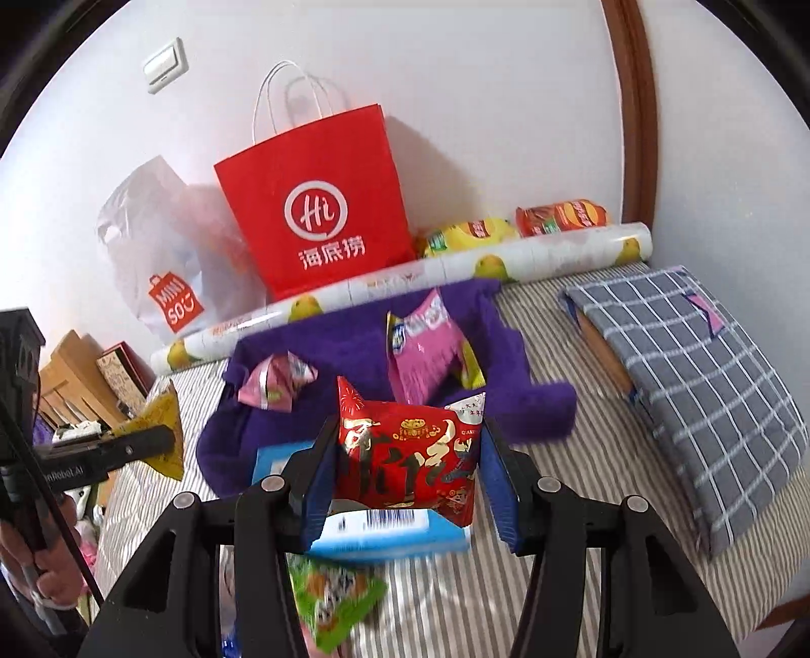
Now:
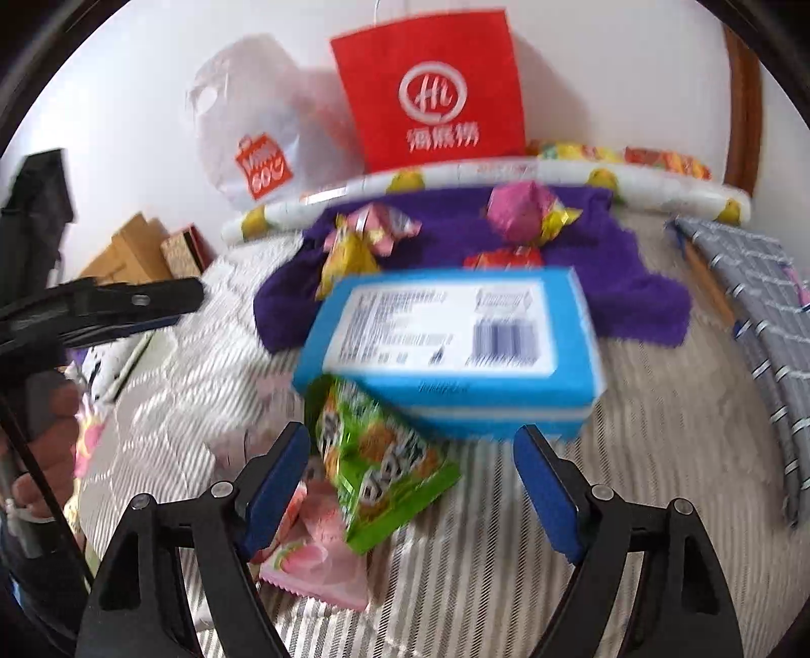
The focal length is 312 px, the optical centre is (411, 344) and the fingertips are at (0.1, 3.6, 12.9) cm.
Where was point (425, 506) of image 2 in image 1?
[367, 613]
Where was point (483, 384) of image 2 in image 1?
[376, 543]
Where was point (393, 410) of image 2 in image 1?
[323, 560]
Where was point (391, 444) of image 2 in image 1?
[327, 583]
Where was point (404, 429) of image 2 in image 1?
[334, 571]
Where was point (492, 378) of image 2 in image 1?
[382, 538]
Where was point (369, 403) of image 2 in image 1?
[304, 562]
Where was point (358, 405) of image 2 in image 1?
[297, 564]
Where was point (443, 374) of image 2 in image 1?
[348, 538]
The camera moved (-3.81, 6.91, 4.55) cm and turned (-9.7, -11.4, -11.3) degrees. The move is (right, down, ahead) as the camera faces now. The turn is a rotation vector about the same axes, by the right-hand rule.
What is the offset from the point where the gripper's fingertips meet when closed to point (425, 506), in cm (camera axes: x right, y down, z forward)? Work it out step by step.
Match in image 1: (367, 613)
Lens distortion: too large to triangulate
Estimated depth ≈ 14.6 cm
Right of the camera ≈ 0.7 cm
Down from the camera ≈ 8.4 cm
Offset = (right, down, depth) - fingertips = (0.7, 8.4, 14.6) - (0.1, 3.6, 12.9) = (0.6, 4.8, 1.7) cm
If I closed now, would that point be between the fingertips? no
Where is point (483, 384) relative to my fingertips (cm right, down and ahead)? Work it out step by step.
Match in image 1: (376, 543)
Lens distortion: too large to triangulate
Estimated depth ≈ 13.3 cm
Right of the camera = (x - centre x) * depth / focal length = (483 - 411) * 13.3 / 312 = 3.1 cm
Down from the camera = (y - centre y) * depth / focal length = (384 - 344) * 13.3 / 312 = 1.7 cm
Offset = (right, down, depth) - fingertips = (3.1, 1.7, 13.3) - (0.1, 3.6, 12.9) = (3.0, -1.9, 0.4) cm
If I closed now, would that point be between the fingertips? maybe
